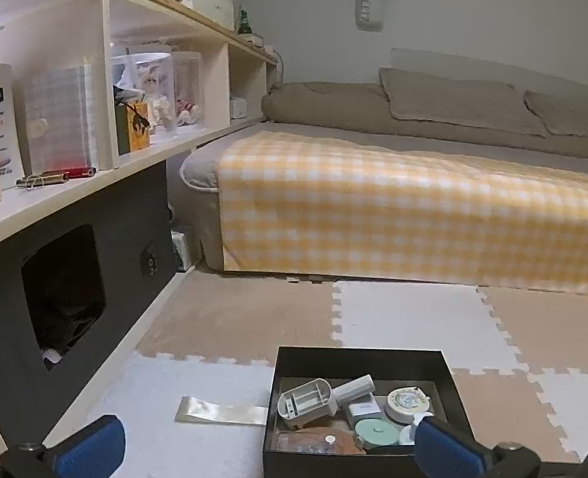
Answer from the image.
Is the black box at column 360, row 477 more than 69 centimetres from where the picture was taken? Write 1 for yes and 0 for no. 0
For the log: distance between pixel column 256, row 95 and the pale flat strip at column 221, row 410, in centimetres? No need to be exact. 157 centimetres
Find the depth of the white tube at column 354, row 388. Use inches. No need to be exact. 18 inches
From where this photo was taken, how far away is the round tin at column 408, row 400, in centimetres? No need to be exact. 48 centimetres
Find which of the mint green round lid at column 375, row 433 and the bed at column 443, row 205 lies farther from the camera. The bed
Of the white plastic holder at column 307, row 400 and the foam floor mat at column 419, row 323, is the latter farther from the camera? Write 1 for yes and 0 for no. 1
